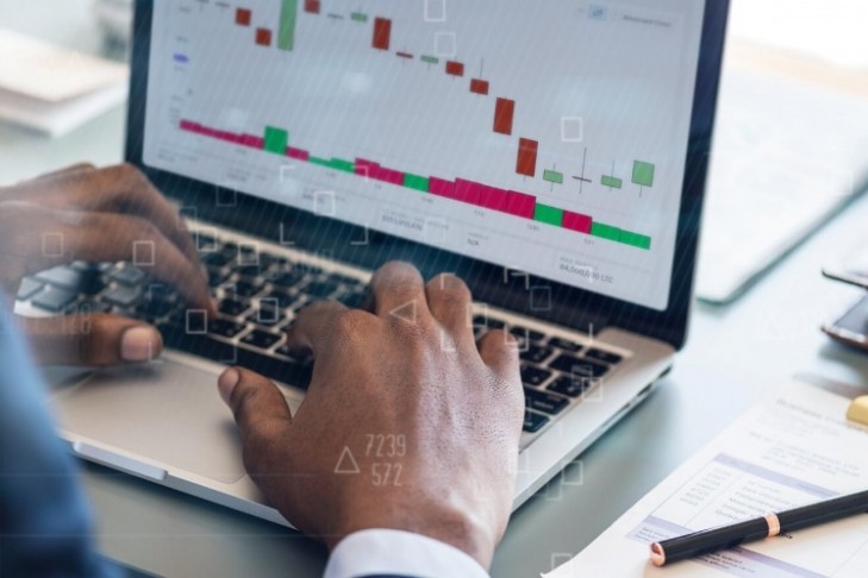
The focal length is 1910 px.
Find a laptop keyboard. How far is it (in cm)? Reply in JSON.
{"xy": [274, 312], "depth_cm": 90.8}
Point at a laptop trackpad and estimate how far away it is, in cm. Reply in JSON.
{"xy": [156, 418], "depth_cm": 83.1}
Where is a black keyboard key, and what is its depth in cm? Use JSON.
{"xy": [236, 356], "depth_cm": 87.5}
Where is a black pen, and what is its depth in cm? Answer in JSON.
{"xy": [779, 522], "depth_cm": 77.1}
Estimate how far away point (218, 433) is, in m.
0.820
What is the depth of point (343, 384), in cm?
78.5
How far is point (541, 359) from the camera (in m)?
0.874
